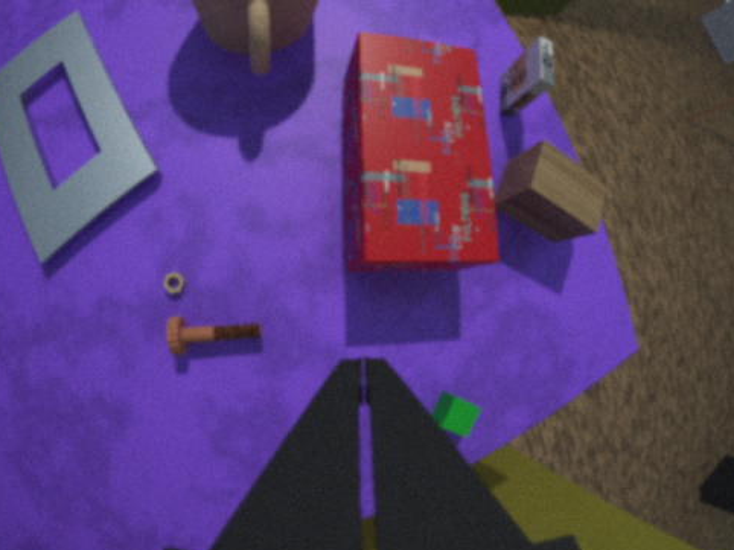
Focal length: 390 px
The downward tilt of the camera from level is 78°.
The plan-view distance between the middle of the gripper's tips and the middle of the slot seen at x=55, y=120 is 21cm.
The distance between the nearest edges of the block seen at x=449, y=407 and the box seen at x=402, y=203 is 7cm.
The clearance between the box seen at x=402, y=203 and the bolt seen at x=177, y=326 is 5cm.
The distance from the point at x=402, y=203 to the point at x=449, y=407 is 11cm.
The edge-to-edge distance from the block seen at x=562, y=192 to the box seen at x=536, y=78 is 3cm.
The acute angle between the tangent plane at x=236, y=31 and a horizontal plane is 83°.
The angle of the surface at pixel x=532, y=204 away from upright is 0°.
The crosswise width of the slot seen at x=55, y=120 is 4cm.
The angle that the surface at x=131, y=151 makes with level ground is 0°.
